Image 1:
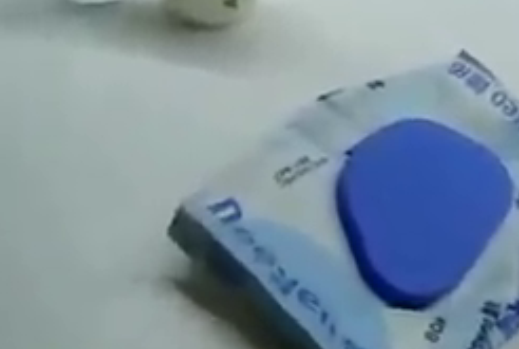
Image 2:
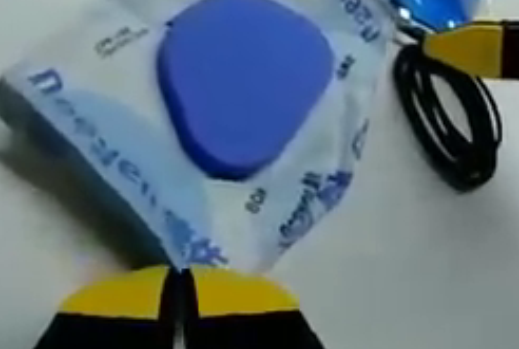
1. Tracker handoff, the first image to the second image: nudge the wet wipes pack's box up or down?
Up.
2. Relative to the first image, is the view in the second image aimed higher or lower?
Lower.
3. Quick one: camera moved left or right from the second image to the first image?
Left.
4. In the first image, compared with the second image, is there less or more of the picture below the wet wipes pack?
Less.
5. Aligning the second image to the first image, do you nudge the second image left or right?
Right.
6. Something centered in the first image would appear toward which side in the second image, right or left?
Left.
